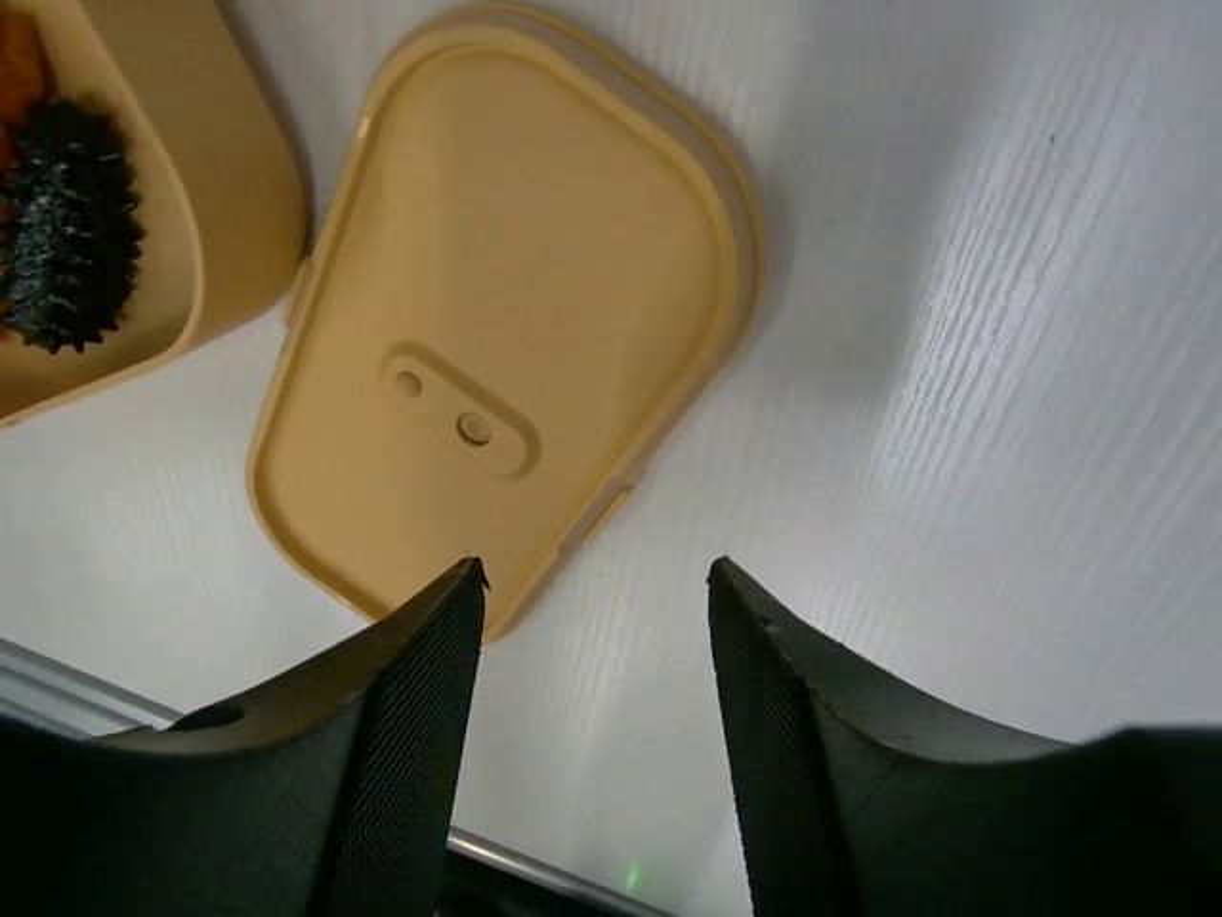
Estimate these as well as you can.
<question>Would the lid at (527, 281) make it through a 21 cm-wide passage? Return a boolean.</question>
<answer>True</answer>
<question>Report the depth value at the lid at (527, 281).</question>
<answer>0.18 m.</answer>
